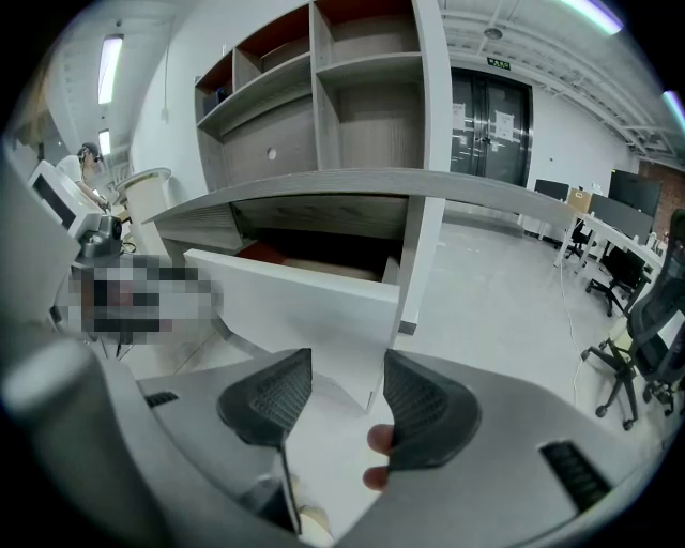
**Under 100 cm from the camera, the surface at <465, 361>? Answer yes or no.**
yes

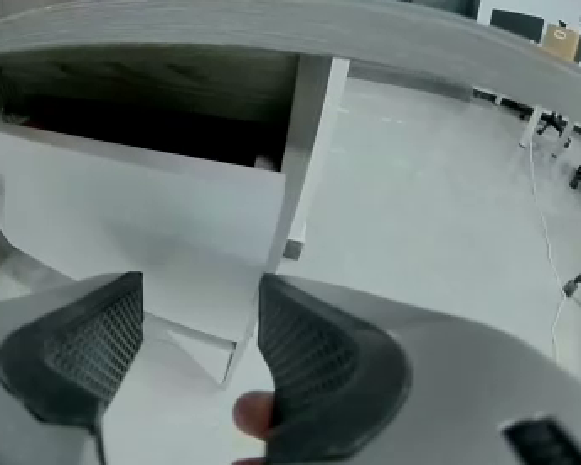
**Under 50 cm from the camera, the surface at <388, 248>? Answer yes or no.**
no

